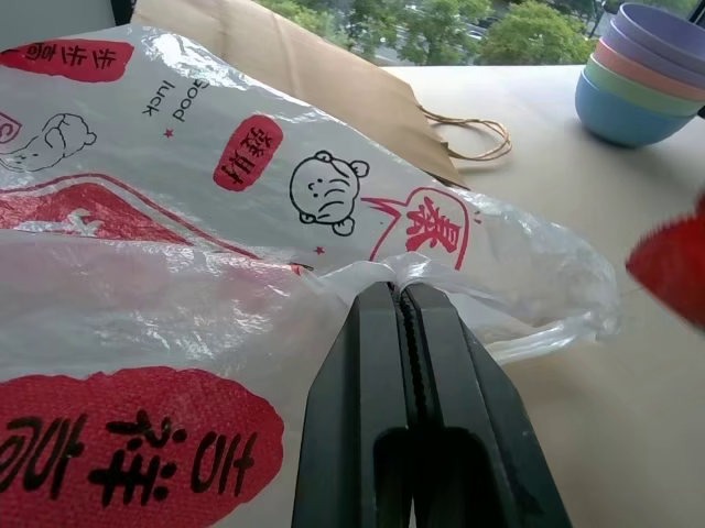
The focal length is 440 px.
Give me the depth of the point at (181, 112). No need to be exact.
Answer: 15 centimetres
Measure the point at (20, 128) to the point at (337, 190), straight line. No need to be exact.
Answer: 12 centimetres
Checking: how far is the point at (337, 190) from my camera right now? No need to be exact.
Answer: 15 centimetres
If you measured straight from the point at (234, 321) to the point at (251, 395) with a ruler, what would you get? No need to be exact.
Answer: 2 centimetres
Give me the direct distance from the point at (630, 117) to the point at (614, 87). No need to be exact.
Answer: 4 centimetres
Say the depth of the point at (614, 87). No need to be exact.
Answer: 42 centimetres
